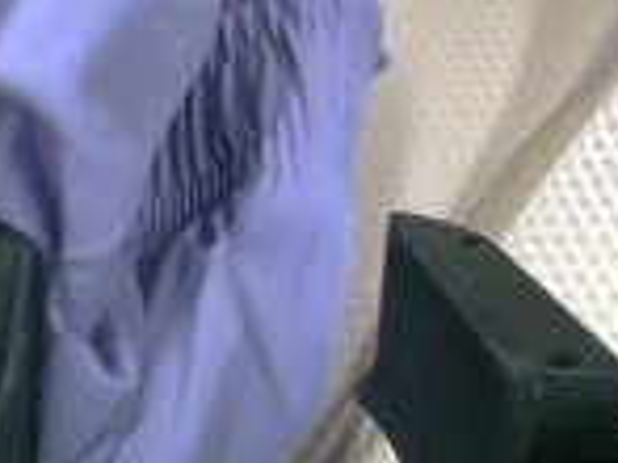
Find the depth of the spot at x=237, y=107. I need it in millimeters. 142 millimeters
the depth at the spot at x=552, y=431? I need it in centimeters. 8 centimeters
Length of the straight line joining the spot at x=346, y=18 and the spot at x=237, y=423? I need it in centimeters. 7 centimeters
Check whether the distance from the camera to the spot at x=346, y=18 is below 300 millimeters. yes
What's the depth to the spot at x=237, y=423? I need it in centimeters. 12 centimeters
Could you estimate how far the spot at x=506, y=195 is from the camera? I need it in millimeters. 188 millimeters
